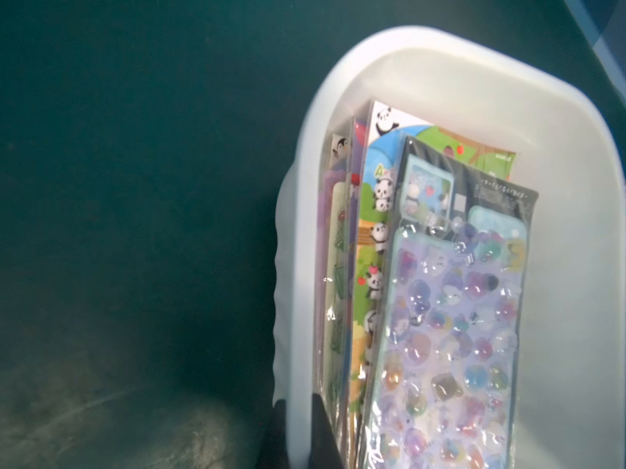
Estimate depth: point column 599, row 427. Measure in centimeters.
13.1 centimeters.
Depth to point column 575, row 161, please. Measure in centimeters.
13.8 centimeters.
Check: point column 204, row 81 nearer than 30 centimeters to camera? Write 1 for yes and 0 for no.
1
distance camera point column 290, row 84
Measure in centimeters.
16.0 centimeters.
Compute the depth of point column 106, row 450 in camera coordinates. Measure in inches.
3.8 inches.
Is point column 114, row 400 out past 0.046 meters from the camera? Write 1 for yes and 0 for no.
1
